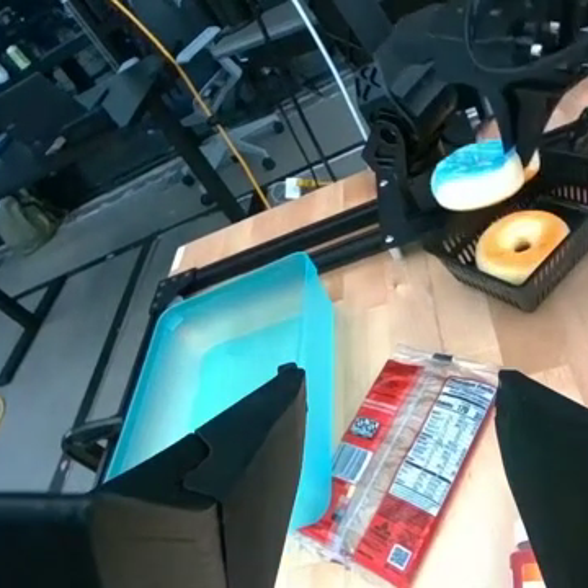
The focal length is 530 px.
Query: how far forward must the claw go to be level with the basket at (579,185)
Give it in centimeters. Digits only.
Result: 39.8
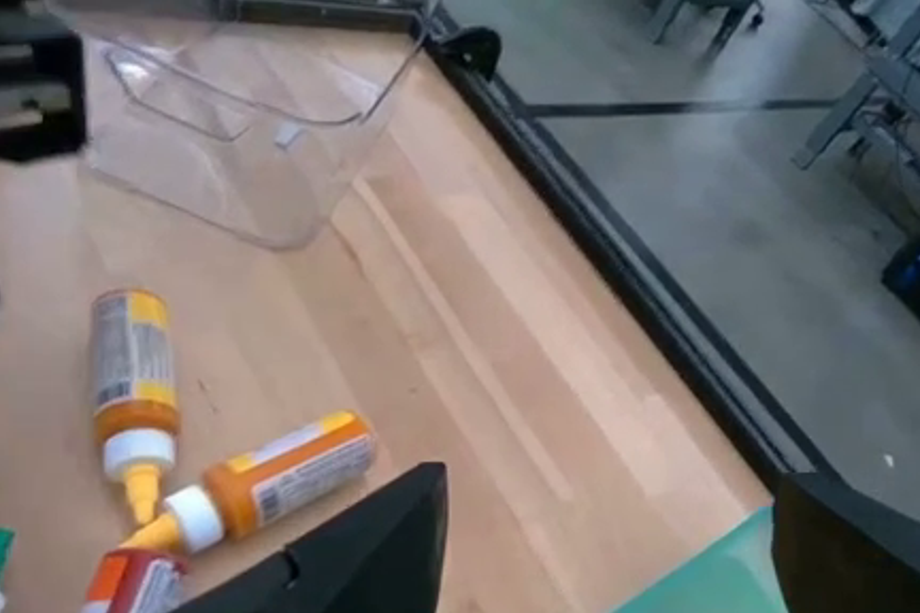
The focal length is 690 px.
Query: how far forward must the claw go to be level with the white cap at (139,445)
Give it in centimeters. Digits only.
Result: 17.7
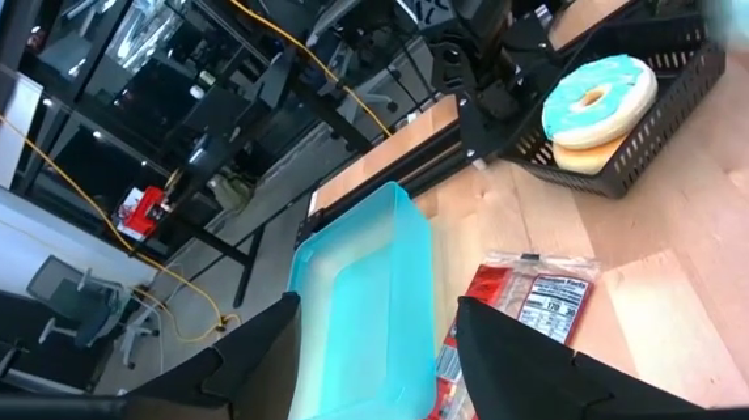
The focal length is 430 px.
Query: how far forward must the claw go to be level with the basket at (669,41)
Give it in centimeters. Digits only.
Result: 28.7
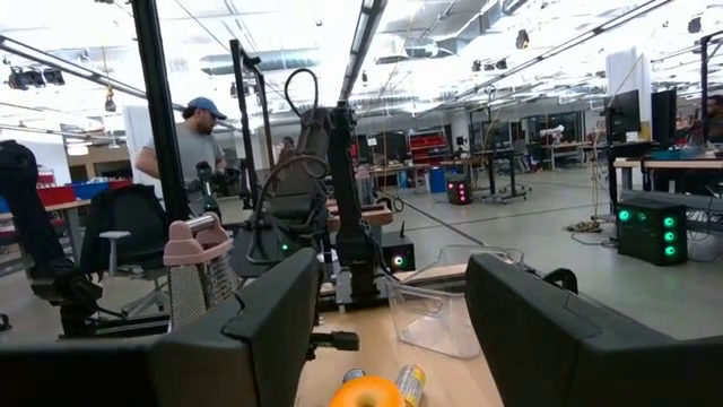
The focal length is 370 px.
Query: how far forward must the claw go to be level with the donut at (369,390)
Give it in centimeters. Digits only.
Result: 20.6
